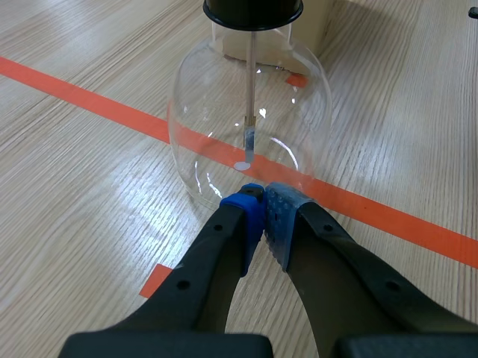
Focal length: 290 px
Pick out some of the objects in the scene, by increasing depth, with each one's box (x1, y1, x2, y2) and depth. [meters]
- clear glass light bulb: [167, 24, 332, 209], 0.132 m
- orange tape: [140, 264, 173, 298], 0.169 m
- orange tape: [0, 57, 478, 268], 0.178 m
- beige box: [292, 0, 334, 56], 0.245 m

